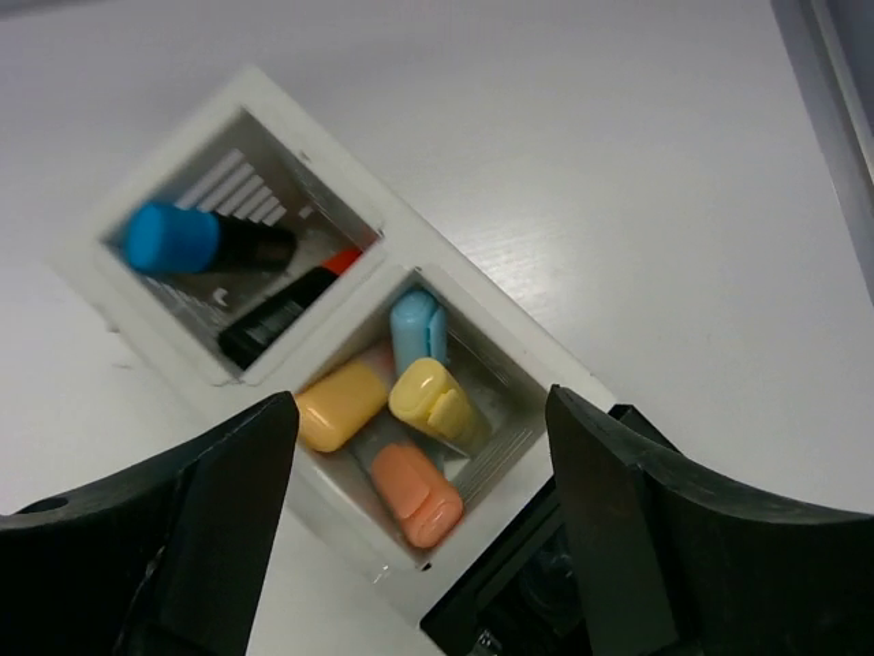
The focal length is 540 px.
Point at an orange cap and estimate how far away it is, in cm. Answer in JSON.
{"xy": [424, 499], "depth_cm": 18.6}
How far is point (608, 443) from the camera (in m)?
0.101
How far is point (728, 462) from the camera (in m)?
0.317
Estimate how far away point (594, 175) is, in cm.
33.9
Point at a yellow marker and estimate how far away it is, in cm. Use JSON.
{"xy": [426, 399], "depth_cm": 18.0}
